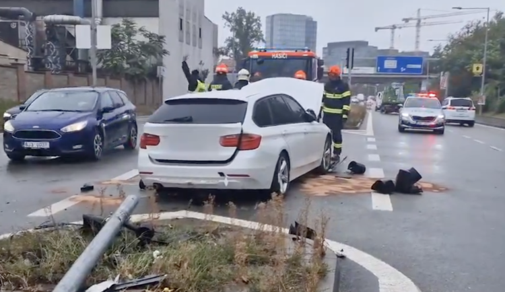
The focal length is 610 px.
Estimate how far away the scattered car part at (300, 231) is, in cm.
571.9
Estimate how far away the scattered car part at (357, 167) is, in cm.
1142.2
